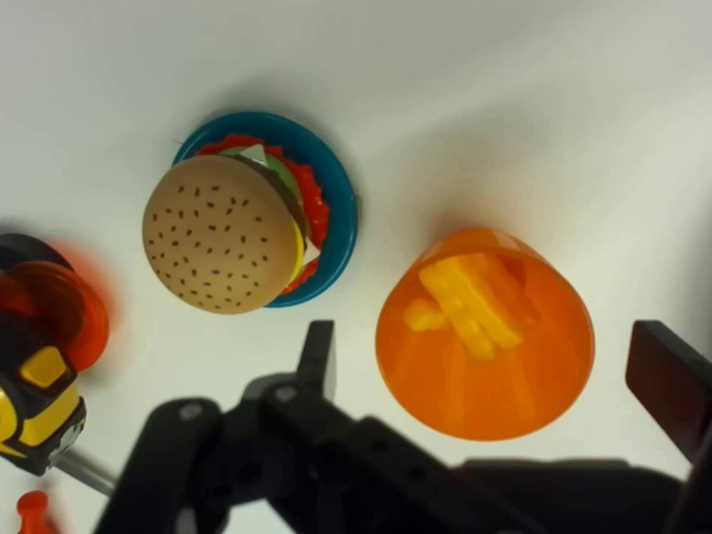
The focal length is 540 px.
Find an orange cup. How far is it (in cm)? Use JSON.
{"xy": [495, 397], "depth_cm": 22.3}
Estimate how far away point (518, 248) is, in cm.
21.1
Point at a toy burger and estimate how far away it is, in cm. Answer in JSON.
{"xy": [248, 228], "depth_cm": 21.2}
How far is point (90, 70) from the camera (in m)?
0.262
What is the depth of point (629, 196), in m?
0.250
